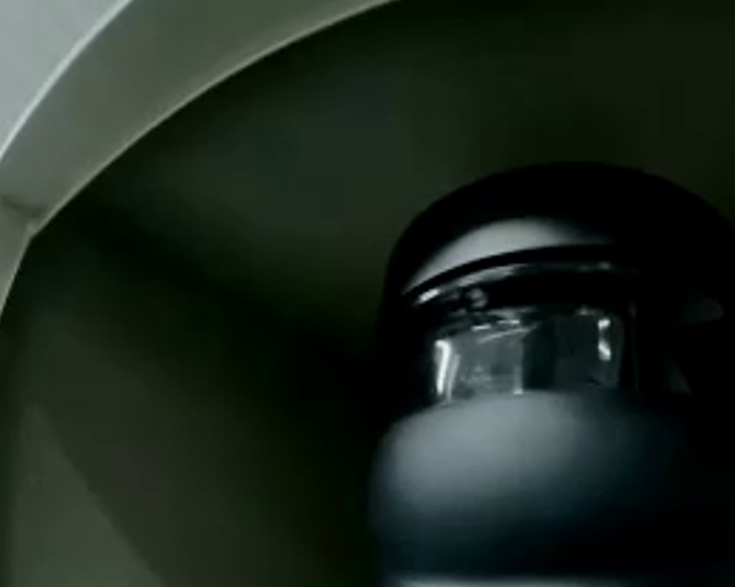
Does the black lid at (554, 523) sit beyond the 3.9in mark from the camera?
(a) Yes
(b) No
(b) No
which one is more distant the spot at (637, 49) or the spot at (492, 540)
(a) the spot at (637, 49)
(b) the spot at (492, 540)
(a) the spot at (637, 49)
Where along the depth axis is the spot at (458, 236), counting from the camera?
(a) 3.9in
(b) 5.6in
(a) 3.9in
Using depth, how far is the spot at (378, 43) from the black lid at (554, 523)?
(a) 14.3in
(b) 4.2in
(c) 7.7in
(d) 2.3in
(b) 4.2in
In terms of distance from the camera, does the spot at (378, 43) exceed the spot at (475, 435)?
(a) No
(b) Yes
(b) Yes
